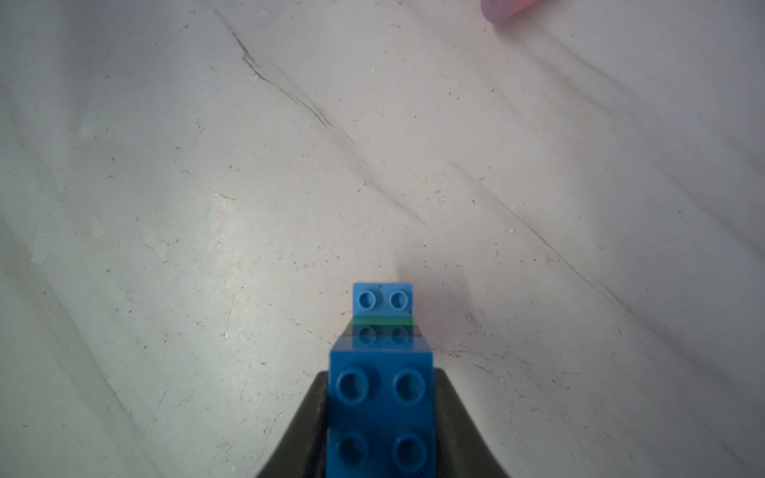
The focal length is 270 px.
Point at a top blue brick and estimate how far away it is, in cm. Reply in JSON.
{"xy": [378, 299], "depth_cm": 11.9}
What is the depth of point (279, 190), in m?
0.20
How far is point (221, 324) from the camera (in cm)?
19.6
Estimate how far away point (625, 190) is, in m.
0.20
